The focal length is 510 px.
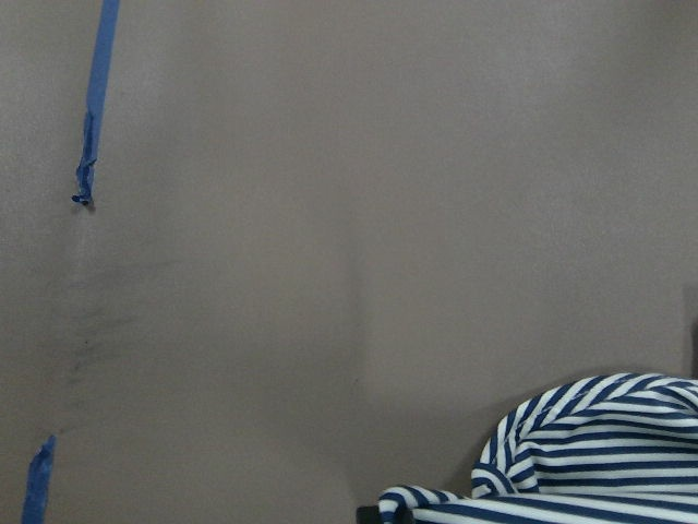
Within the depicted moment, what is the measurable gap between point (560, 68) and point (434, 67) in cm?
6.4

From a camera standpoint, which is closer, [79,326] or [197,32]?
[79,326]

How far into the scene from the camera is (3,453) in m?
0.221

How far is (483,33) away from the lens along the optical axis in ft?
0.877

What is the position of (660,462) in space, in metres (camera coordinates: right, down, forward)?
(0.126, 0.080, 0.204)

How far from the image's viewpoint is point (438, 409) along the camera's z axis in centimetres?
21.9

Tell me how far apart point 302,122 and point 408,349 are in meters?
0.125

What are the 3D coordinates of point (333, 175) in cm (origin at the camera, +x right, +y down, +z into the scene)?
(-0.8, -4.4, 24.9)

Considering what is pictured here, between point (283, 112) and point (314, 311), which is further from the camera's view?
point (283, 112)

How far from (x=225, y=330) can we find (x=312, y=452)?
66 mm

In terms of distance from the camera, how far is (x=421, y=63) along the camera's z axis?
0.865ft

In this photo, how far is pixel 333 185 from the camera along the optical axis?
0.814 feet

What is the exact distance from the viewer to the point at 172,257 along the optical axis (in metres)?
0.241

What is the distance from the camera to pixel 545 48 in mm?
264

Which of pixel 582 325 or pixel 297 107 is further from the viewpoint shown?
pixel 297 107

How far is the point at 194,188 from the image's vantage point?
25.0 centimetres

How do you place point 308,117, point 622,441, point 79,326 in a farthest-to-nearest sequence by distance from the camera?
point 308,117 → point 79,326 → point 622,441

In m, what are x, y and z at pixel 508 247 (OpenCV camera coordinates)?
(0.074, -0.008, 0.237)

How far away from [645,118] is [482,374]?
0.153 metres

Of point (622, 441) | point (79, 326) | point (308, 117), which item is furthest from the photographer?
point (308, 117)

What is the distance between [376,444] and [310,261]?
3.41 inches

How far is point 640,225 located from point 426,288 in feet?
0.345

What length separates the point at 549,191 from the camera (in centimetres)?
24.3
